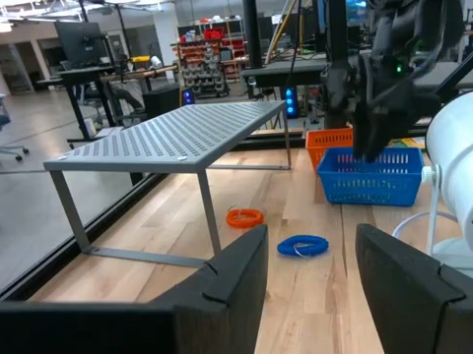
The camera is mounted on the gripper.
> How far in front of the end effector tip, along its axis, is the grey perforated stand at 173,144, in m? Leave out the unit.
0.290
> The grey perforated stand at 173,144 right of the gripper? Write 1 for yes and 0 for no.
0
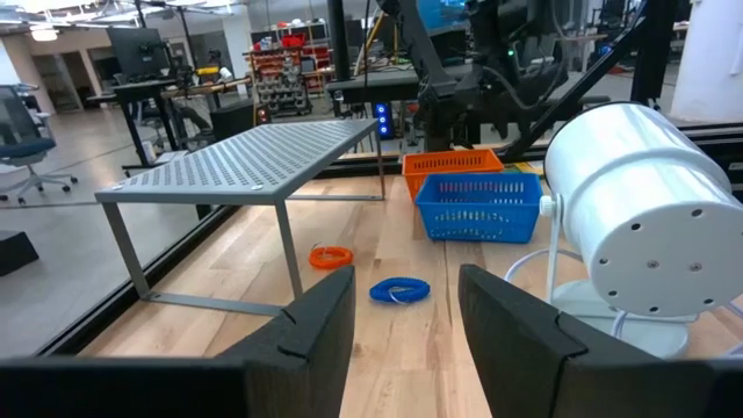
> How far in front of the end effector tip, along its axis, is the grey perforated stand at 249,170, in m? Leave out the unit.
0.293
> The grey perforated stand at 249,170 right of the gripper? Write 1 for yes and 0 for no.
0
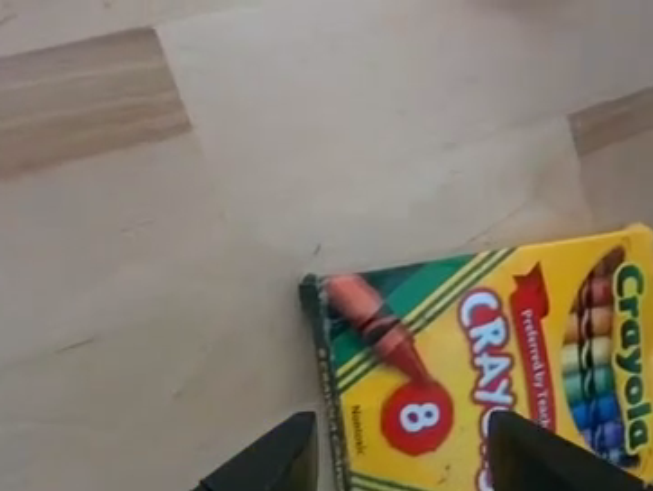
> How far in front of the end effector tip, along its axis, is the crayon box at 536,331, in m? Leave out the unit.
0.039
> The crayon box at 536,331 right of the gripper? Write 1 for yes and 0 for no.
1
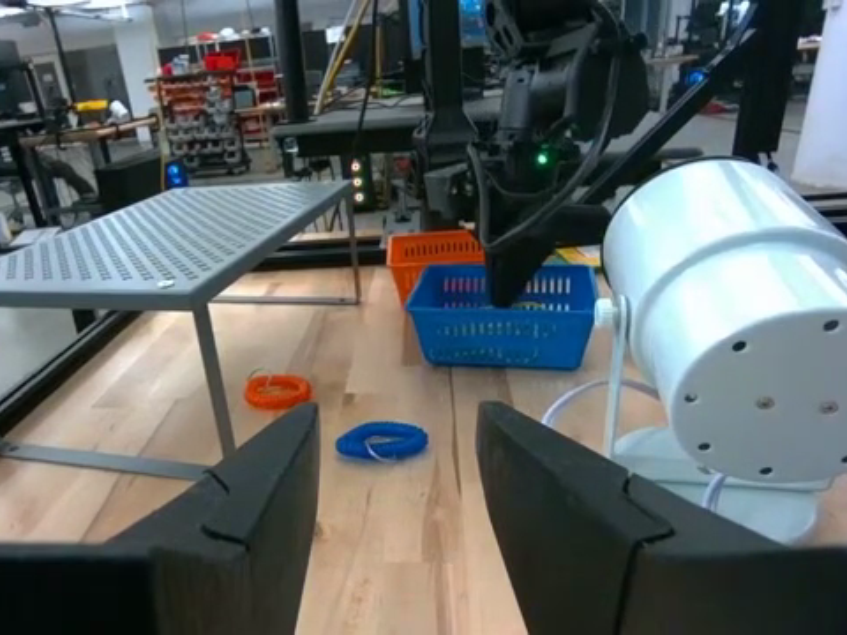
> How far in front of the end effector tip, along its axis, is the grey perforated stand at 154,258, in m? Leave out the unit.
0.289
> The grey perforated stand at 154,258 right of the gripper? Write 1 for yes and 0 for no.
0
